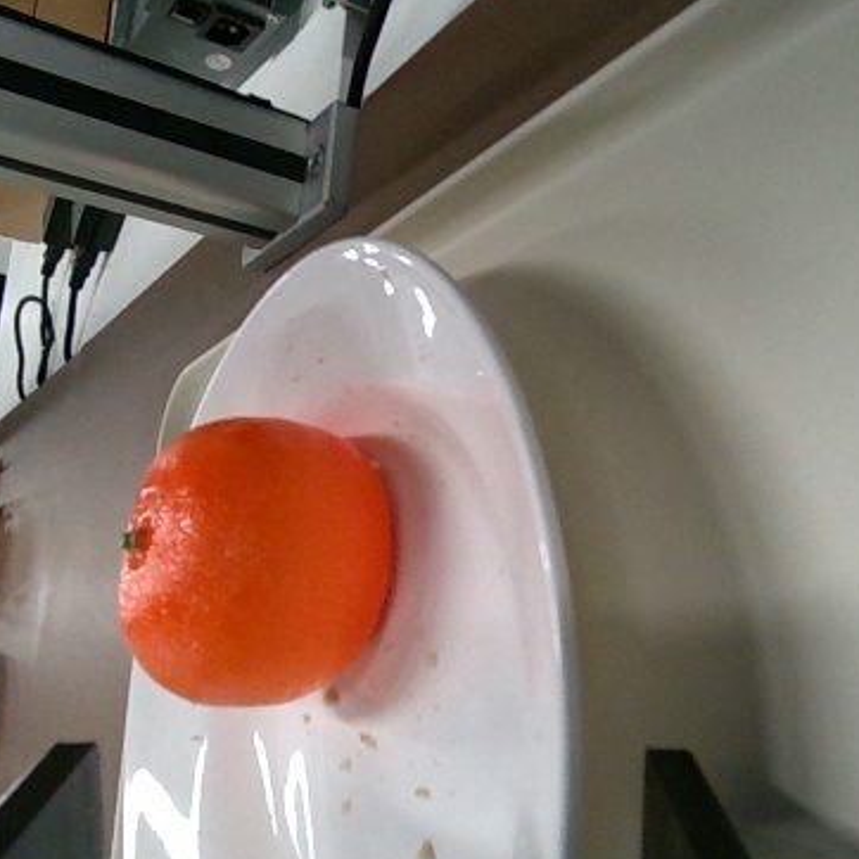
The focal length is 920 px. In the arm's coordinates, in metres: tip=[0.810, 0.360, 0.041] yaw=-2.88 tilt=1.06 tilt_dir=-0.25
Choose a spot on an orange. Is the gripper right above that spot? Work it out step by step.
Orange: pixel (259, 539)
Where the gripper would land: (524, 765)
Offset right in the image ≈ -0.040 m
Offset up in the image ≈ 0.049 m
Image right, in the arm's axes = (cos(yaw), sin(yaw)) = (cos(-2.88), sin(-2.88)) = (-0.966, -0.259)
Image up, in the arm's axes = (-sin(yaw), cos(yaw)) = (0.259, -0.966)
Move = offset right · image right + offset up · image up = -0.040 · (-0.966, -0.259) + 0.049 · (0.259, -0.966) = (0.051, -0.037) m
Goal = tip + move = (0.810, 0.360) + (0.051, -0.037) = (0.861, 0.323) m
Distance to move = √(0.051² + (-0.037)²) = 0.063 m
Lined up (within 0.02 m)? 0.063 ≥ 0.02, so no
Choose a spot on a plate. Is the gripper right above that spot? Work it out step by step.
Plate: pixel (354, 841)
Where the gripper would land: (524, 765)
Offset right in the image ≈ -0.071 m
Offset up in the image ≈ -0.018 m
Image right, in the arm's axes = (cos(yaw), sin(yaw)) = (cos(-2.88), sin(-2.88)) = (-0.966, -0.259)
Image up, in the arm's axes = (-sin(yaw), cos(yaw)) = (0.259, -0.966)
Move = offset right · image right + offset up · image up = -0.071 · (-0.966, -0.259) + (-0.018) · (0.259, -0.966) = (0.064, 0.036) m
Goal = tip + move = (0.810, 0.360) + (0.064, 0.036) = (0.874, 0.396) m
Distance to move = √(0.064² + 0.036²) = 0.073 m
Lined up (within 0.02 m)? 0.073 ≥ 0.02, so no
